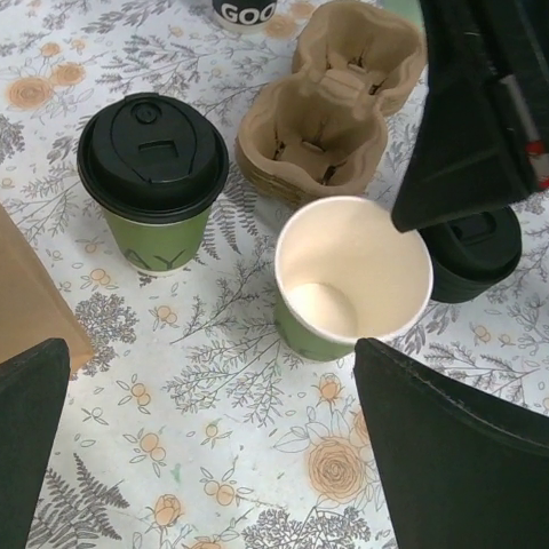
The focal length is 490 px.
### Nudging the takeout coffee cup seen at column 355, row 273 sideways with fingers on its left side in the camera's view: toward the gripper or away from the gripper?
away from the gripper

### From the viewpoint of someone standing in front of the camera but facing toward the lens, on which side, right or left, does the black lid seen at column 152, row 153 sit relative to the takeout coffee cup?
right

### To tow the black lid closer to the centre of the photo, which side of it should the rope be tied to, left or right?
right

